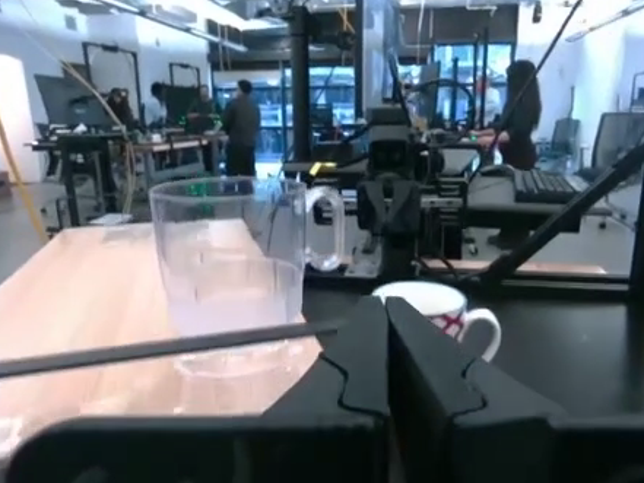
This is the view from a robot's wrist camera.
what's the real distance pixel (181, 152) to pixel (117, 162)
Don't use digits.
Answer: seventy centimetres
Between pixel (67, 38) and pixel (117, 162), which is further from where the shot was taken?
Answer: pixel (67, 38)
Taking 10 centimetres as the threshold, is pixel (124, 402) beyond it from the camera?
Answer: yes
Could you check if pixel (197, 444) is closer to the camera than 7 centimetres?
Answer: yes
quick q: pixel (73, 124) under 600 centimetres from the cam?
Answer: yes
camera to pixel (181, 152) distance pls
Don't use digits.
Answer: four hundred sixty-nine centimetres
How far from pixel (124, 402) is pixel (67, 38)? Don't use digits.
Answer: five hundred sixty-three centimetres
